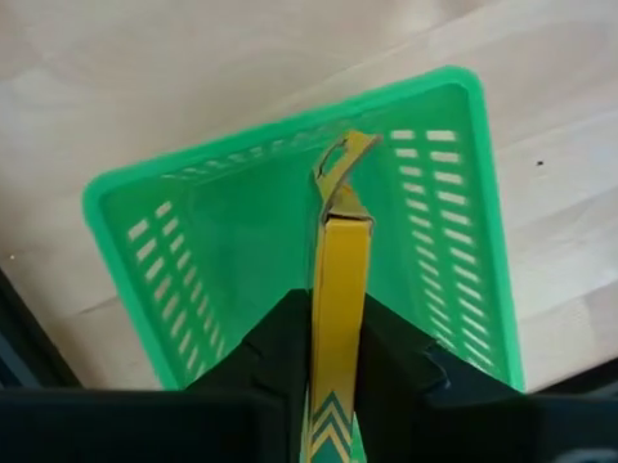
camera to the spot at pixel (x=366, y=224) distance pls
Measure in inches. The spot at pixel (x=366, y=224) lies at roughly 3.0 inches from the camera.
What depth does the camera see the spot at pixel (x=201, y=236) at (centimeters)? The z-distance from the camera to the spot at pixel (x=201, y=236) is 17.4 centimeters.
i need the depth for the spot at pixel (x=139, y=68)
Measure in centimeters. Seen from the camera, the spot at pixel (x=139, y=68) lies at a depth of 15.2 centimeters.
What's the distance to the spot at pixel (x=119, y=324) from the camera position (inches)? The z-distance from the camera to the spot at pixel (x=119, y=324) is 7.1 inches.
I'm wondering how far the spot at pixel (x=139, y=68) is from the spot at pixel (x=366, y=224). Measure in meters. A straight line from the spot at pixel (x=366, y=224) to the spot at pixel (x=139, y=68) would be 0.122 meters long.
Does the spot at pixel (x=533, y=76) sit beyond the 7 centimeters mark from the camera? yes
